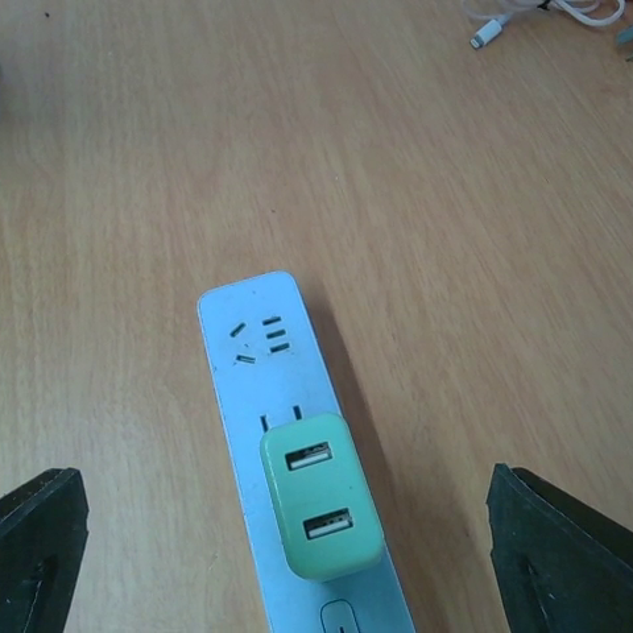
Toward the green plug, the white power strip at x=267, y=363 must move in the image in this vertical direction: down.
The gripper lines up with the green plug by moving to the right.
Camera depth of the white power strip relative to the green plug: farther.
